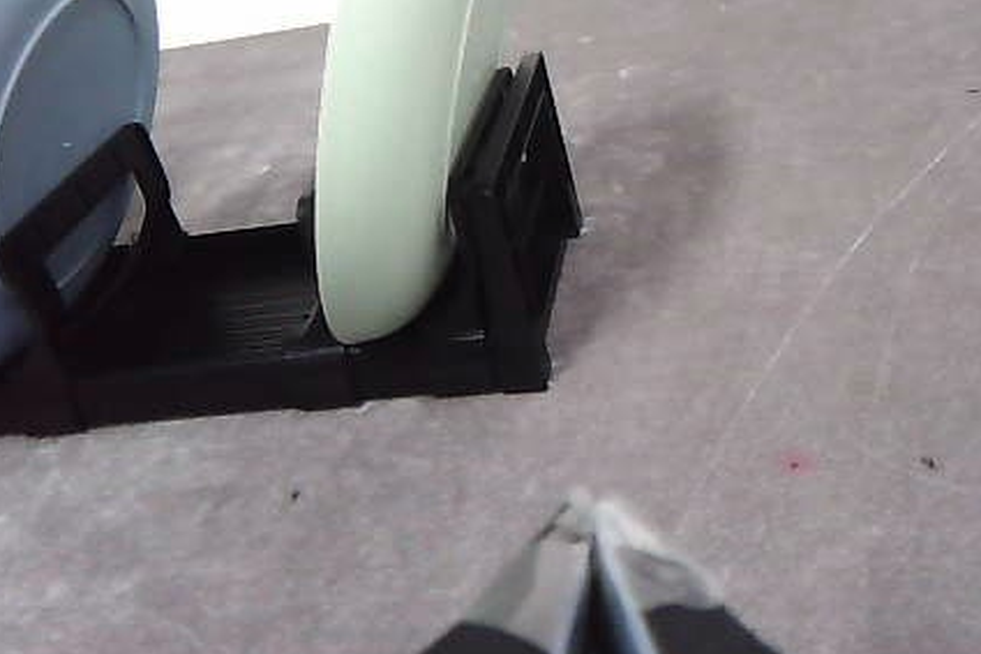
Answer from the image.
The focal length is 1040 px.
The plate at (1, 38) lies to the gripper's left.
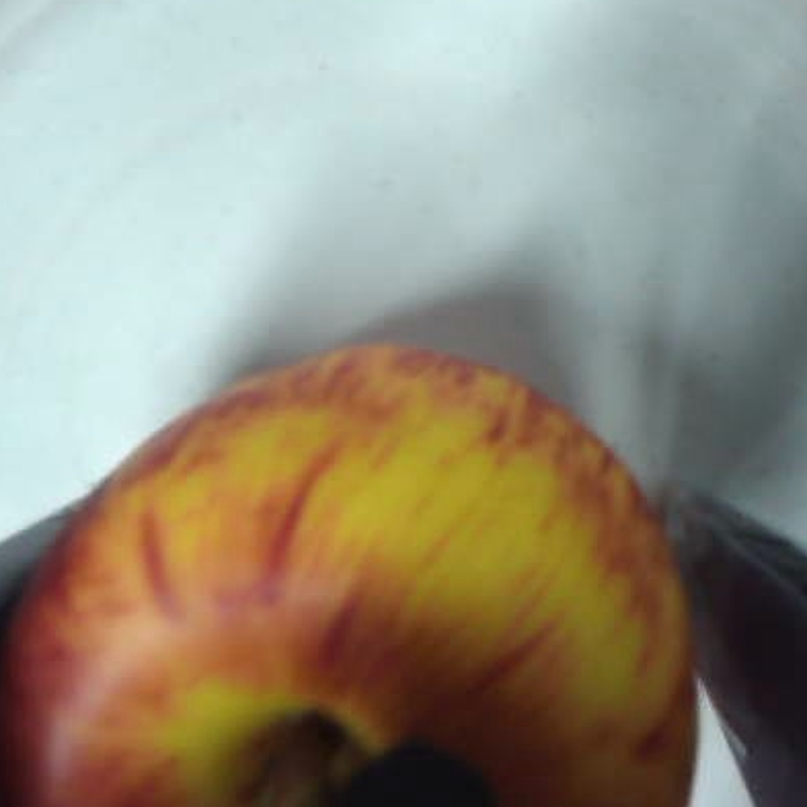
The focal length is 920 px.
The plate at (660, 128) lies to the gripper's right.
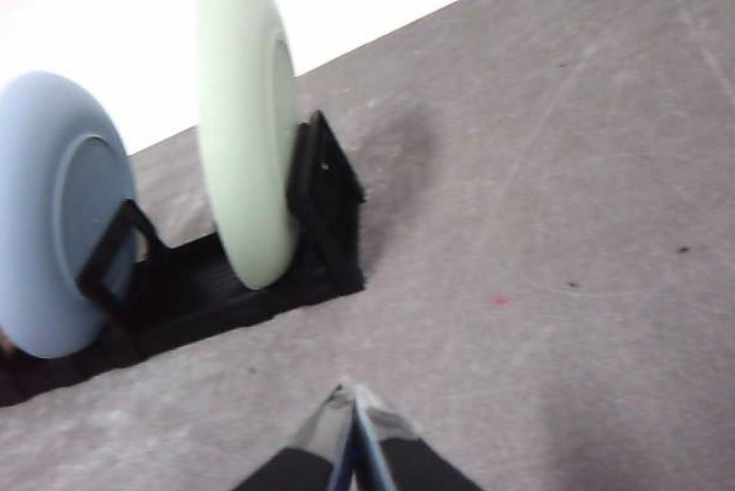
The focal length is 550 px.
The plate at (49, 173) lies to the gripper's left.
